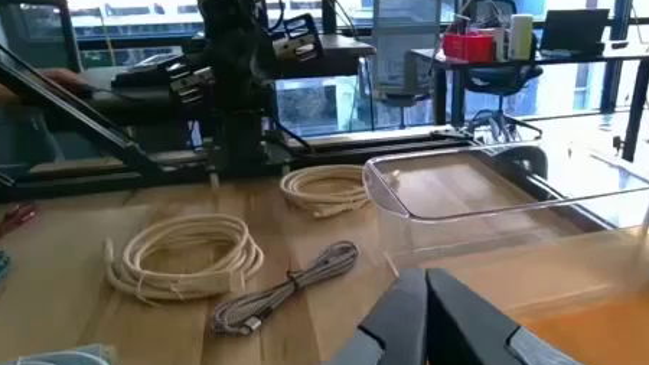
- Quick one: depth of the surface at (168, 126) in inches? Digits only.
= 44.8
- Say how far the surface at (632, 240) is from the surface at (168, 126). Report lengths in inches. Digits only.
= 39.5
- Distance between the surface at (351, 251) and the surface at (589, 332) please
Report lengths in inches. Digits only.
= 9.2
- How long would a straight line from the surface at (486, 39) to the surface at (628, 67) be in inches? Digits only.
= 105.9
